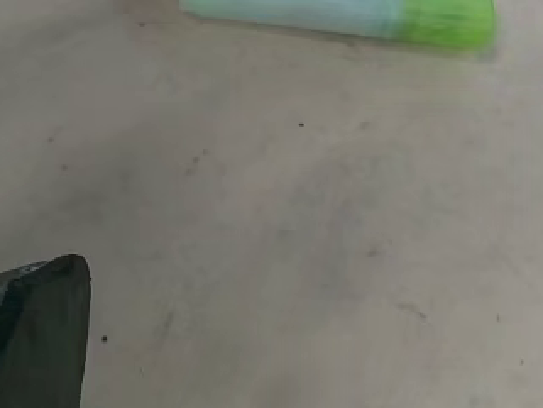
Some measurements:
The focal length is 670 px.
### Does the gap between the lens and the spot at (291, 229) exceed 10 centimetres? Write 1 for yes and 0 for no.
1

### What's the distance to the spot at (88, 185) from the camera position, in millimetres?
186 millimetres

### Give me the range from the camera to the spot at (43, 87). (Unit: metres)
0.198 metres

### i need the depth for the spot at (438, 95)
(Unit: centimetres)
21.6 centimetres

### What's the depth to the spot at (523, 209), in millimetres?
200 millimetres

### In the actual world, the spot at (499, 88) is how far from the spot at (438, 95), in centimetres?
2.2 centimetres

